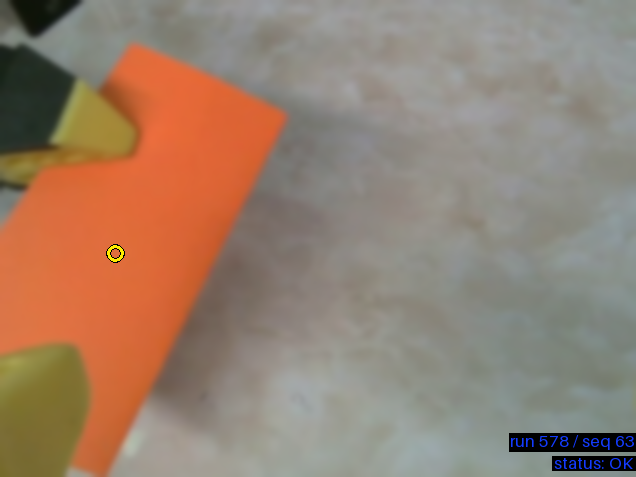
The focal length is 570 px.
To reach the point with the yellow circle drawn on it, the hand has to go left.
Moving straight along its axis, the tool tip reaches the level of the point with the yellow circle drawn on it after 0.14 m.
